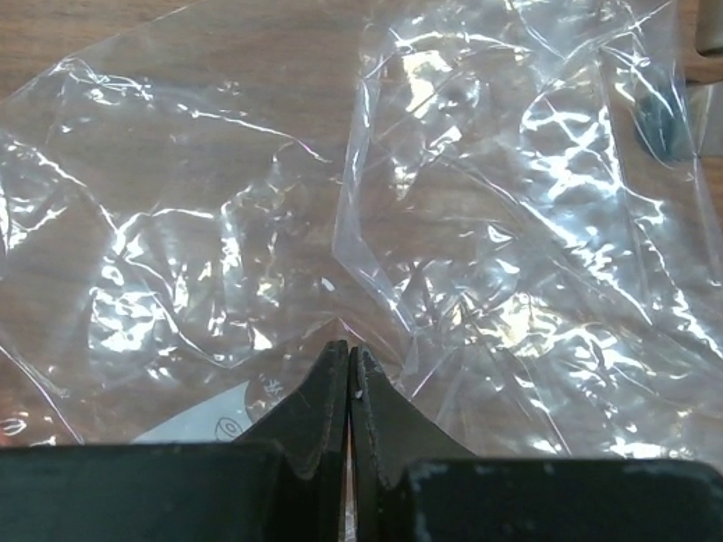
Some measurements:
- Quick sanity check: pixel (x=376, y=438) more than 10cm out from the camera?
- no
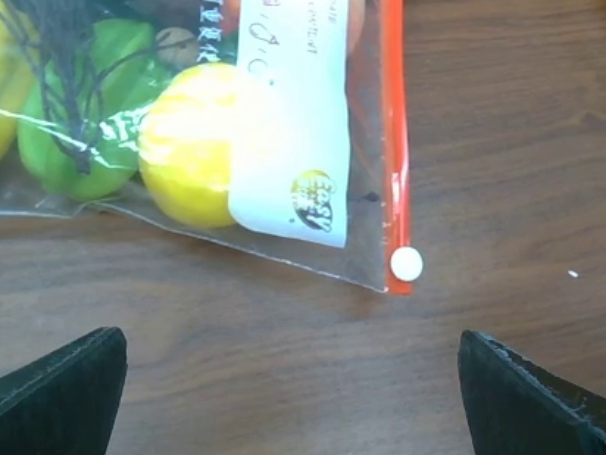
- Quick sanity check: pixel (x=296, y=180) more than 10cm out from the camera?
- yes
